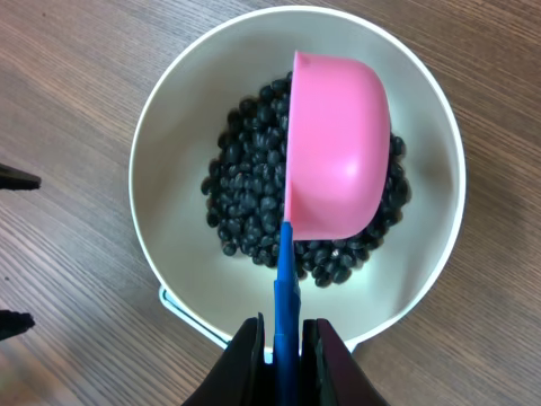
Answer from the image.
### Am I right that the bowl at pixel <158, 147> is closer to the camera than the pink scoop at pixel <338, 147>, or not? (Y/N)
N.

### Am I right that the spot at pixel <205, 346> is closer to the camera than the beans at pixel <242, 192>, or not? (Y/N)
N.

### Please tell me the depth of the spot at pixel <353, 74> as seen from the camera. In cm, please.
I'd estimate 14.6 cm.

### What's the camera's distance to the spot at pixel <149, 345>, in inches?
The depth is 13.1 in.

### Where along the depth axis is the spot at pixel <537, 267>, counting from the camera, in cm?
It's about 23.3 cm away.

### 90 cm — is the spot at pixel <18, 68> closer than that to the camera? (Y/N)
Y.

